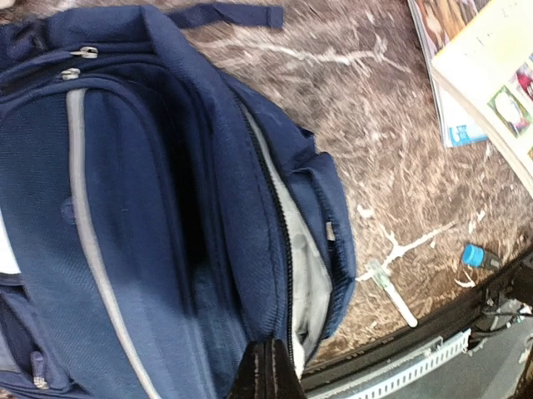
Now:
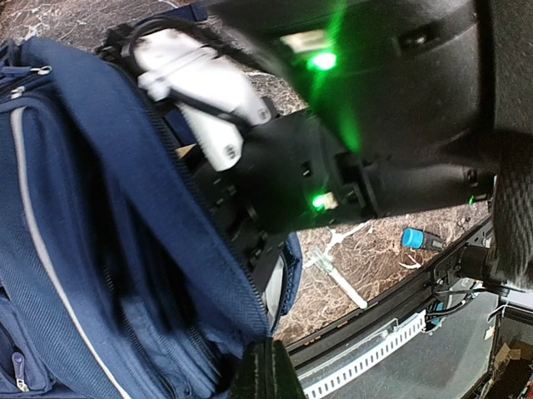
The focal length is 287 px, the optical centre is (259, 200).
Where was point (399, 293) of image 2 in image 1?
[449, 311]
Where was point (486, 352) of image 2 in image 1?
[517, 374]
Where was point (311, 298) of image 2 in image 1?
[361, 313]
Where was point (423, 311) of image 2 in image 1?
[468, 330]
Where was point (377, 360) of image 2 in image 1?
[415, 377]
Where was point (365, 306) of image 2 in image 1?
[414, 324]
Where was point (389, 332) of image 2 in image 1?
[432, 351]
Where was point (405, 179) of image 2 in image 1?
out of view
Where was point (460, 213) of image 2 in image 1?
[520, 230]
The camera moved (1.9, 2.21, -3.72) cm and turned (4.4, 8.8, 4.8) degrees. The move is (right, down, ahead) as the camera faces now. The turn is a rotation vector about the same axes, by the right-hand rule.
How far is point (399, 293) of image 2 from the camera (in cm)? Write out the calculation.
Same point in image 1: (449, 311)
Lens distortion: too large to triangulate
Depth by eye ~ 39.5 cm
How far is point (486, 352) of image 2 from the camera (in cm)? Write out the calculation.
Same point in image 1: (517, 374)
Lens distortion: too large to triangulate
Depth by eye ~ 55.3 cm
